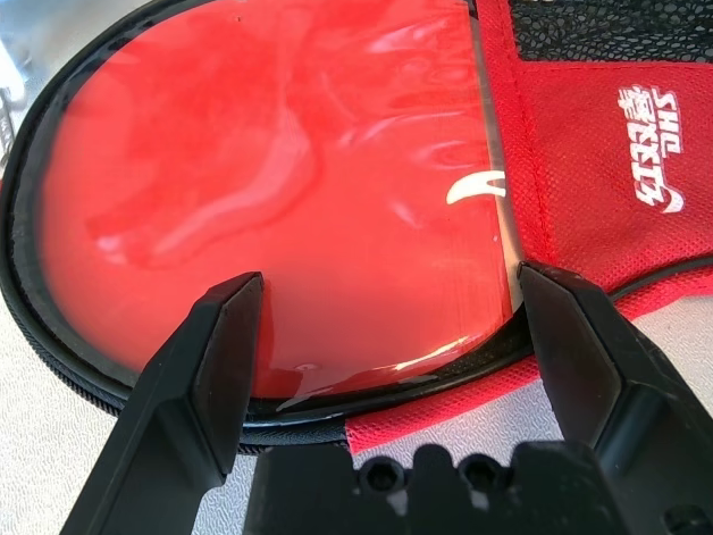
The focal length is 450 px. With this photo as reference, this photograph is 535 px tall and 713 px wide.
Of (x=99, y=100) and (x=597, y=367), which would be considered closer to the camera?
(x=597, y=367)

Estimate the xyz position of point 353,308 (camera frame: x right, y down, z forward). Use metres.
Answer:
(-0.001, 0.012, 0.131)

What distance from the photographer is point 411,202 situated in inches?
5.55

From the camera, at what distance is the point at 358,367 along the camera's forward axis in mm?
124

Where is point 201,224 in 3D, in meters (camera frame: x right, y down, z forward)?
(-0.051, -0.014, 0.149)

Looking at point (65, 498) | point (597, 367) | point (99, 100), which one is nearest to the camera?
point (597, 367)

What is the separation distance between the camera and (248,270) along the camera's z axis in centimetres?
14.1

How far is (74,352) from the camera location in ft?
0.409

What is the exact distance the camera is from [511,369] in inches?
4.65

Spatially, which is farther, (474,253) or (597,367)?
(474,253)

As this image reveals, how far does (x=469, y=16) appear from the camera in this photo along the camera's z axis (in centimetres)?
15.9

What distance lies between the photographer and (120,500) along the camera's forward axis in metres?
0.063

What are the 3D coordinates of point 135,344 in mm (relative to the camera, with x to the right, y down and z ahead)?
(-63, 22, 129)

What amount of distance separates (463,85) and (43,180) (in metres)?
0.152

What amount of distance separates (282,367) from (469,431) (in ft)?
0.176

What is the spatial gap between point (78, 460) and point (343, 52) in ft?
0.514

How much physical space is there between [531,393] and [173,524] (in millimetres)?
91

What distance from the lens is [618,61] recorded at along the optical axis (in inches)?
5.76

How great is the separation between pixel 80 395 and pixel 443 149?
0.129m

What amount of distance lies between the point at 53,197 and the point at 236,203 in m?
0.067

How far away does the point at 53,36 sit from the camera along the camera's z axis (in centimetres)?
19.0

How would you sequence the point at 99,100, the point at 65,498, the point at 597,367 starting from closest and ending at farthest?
1. the point at 597,367
2. the point at 65,498
3. the point at 99,100

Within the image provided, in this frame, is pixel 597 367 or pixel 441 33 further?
pixel 441 33
